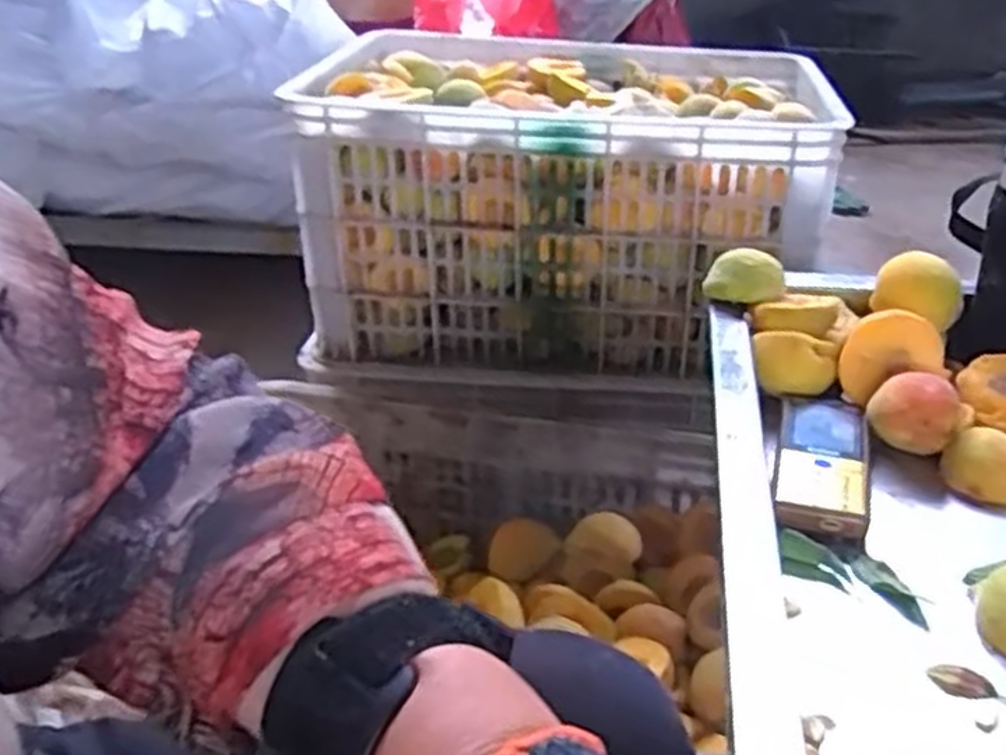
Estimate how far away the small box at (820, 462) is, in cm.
58.6
